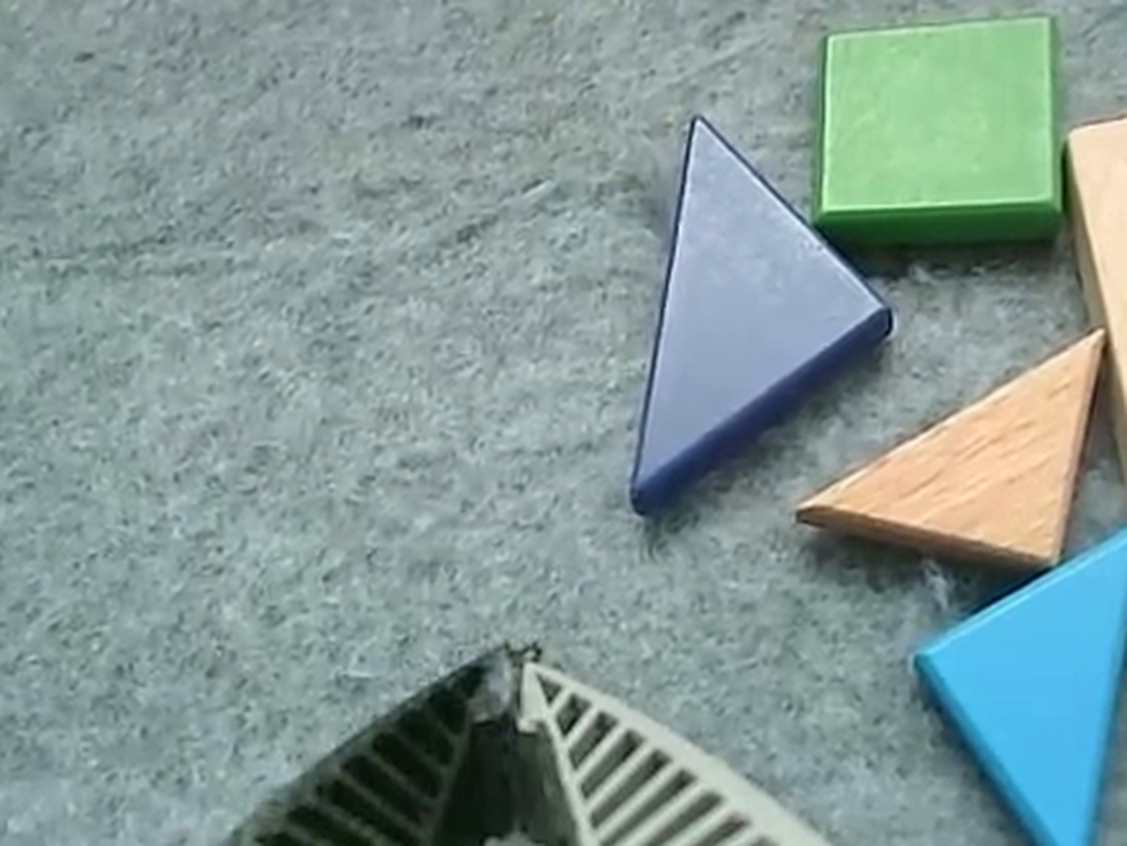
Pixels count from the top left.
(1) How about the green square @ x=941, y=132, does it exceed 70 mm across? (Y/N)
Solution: N
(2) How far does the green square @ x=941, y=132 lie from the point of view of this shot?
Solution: ~169 mm
